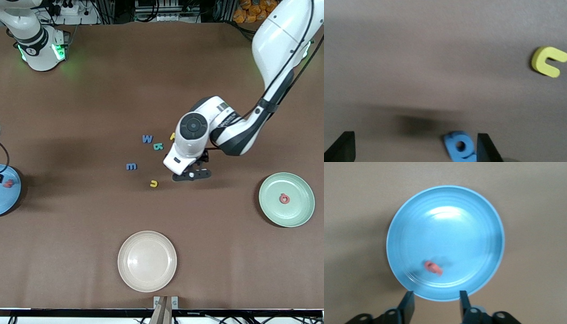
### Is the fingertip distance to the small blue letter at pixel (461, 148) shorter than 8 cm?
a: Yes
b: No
a: Yes

